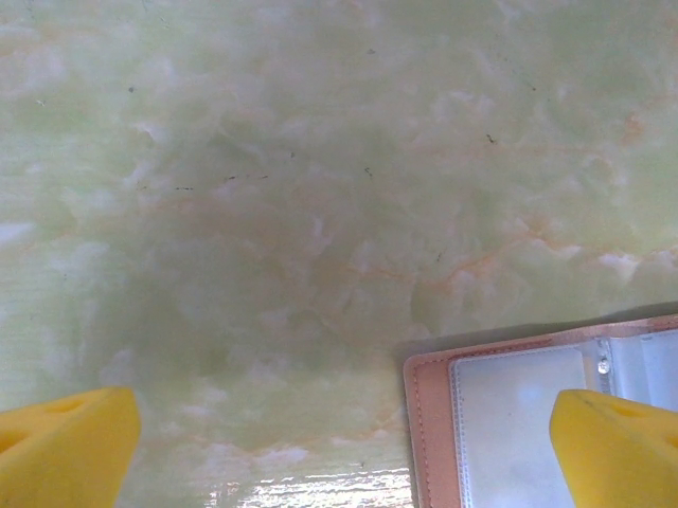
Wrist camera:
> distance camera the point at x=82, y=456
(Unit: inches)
3.0 inches
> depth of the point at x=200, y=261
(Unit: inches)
5.8 inches
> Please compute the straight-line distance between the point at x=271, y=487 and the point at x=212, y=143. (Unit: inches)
4.9 inches
